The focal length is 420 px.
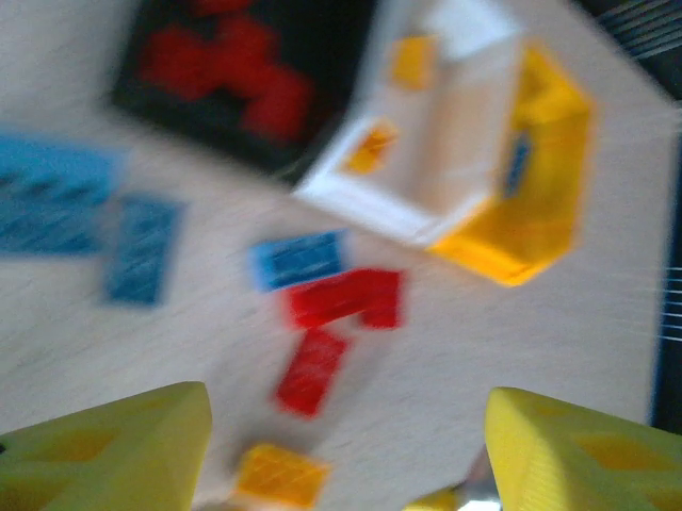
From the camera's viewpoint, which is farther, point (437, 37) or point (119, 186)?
point (437, 37)

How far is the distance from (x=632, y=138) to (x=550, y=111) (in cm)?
28.0

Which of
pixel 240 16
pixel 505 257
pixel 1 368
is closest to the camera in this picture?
pixel 1 368

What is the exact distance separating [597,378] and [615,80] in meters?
0.401

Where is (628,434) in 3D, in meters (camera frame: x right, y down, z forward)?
(0.048, 0.030, 0.068)

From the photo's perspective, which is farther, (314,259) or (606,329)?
(606,329)

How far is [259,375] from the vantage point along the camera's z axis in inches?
11.48

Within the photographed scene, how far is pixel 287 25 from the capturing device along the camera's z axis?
291mm

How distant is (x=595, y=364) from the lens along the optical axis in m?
0.531

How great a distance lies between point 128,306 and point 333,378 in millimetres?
146

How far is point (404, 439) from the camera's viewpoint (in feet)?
1.187

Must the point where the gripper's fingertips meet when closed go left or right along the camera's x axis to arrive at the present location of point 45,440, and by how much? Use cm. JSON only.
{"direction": "left", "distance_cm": 4.8}

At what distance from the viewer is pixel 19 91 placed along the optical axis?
0.720 feet

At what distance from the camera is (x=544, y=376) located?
472 millimetres

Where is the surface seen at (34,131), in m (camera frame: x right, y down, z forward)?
(-0.166, -0.067, 0.223)

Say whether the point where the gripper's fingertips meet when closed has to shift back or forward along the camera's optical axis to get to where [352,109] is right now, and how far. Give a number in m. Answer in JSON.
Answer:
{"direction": "forward", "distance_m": 0.147}

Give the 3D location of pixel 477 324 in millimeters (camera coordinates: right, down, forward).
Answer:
(136, 69, 412)

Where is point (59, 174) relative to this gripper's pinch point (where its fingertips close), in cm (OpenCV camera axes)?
(-14.1, -7.4, 11.0)

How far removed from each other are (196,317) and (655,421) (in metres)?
0.727

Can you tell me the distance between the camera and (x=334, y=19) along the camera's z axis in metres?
0.291

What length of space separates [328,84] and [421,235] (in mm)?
133

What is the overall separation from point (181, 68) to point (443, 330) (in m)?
0.299

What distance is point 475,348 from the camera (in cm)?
41.0

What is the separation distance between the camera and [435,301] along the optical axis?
381mm

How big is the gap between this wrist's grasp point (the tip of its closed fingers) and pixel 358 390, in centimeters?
25.5

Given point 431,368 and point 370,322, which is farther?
point 431,368

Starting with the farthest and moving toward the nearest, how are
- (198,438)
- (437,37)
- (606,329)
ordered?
(606,329), (437,37), (198,438)
